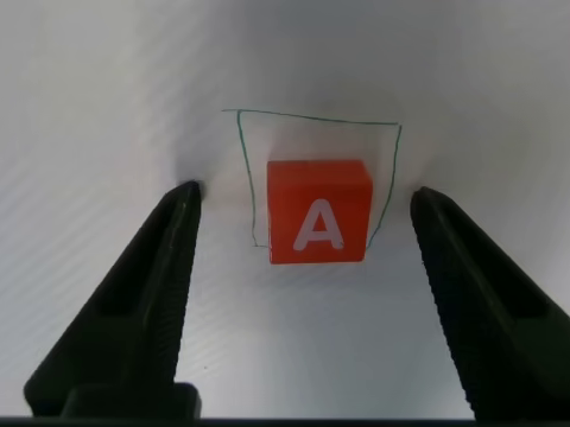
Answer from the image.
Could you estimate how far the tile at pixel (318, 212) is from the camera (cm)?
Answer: I'd estimate 11.2 cm.
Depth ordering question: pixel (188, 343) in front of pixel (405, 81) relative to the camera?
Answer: no
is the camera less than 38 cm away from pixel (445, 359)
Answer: yes
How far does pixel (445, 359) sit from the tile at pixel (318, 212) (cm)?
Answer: Best guess: 10.9 cm.
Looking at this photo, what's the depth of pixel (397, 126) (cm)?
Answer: Roughly 11.5 cm.
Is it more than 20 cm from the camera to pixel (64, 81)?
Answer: no
